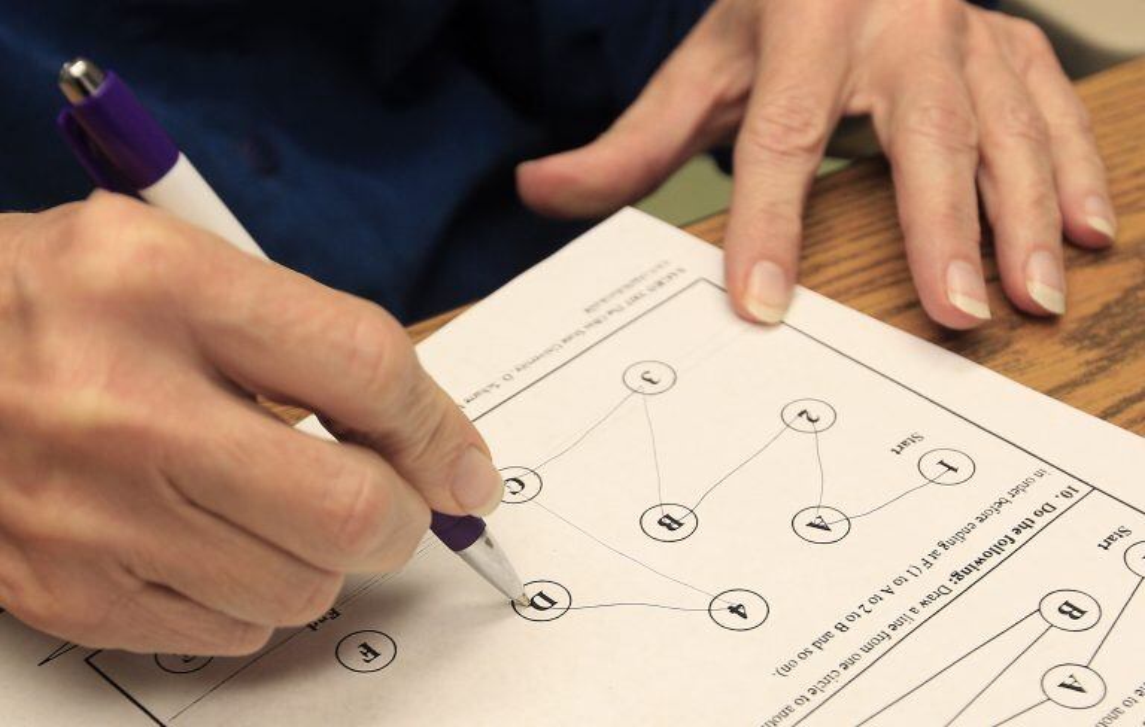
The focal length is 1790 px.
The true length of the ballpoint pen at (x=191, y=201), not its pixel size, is 0.132 m.
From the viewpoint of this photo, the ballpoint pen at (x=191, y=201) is 0.344 m away.
